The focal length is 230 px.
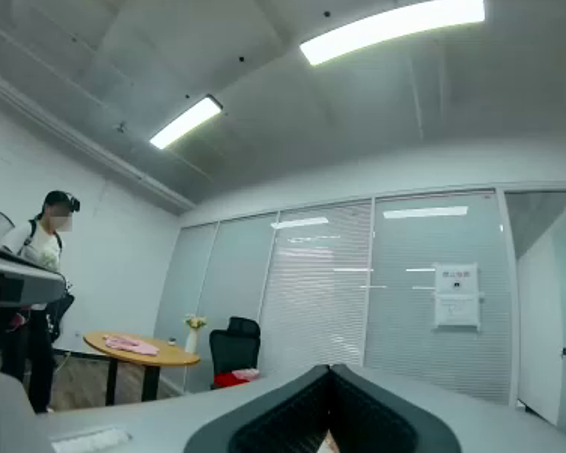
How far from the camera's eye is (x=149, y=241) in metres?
3.527

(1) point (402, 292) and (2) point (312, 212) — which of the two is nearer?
(1) point (402, 292)

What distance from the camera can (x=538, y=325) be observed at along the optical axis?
1.126 metres

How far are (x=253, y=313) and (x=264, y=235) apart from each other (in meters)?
0.862

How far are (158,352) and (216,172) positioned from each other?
2993 mm

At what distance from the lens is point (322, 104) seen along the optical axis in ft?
8.387

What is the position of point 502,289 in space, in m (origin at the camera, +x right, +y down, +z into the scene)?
(1.469, 0.395, 1.067)

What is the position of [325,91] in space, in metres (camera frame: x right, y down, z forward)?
(0.426, -1.535, 2.400)

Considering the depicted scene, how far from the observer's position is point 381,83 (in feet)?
6.891

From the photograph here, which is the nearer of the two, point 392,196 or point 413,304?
point 413,304

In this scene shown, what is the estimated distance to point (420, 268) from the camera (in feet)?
4.855

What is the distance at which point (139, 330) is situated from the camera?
302.6 centimetres

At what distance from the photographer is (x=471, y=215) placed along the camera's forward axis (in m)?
1.398

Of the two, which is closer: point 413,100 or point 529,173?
point 529,173

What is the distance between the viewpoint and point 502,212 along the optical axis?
124.9cm

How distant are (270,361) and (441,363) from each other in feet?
4.757

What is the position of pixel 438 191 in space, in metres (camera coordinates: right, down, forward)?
(1.272, -0.326, 1.625)

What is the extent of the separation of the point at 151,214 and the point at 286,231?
8.317 feet

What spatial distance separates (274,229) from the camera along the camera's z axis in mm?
2539

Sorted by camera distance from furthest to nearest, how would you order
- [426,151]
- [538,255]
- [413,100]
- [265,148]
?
[265,148] > [413,100] > [426,151] > [538,255]

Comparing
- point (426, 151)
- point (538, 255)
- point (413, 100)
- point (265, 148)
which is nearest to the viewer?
point (538, 255)

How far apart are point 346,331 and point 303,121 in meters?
2.514

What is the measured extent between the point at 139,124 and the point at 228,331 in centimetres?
354.6
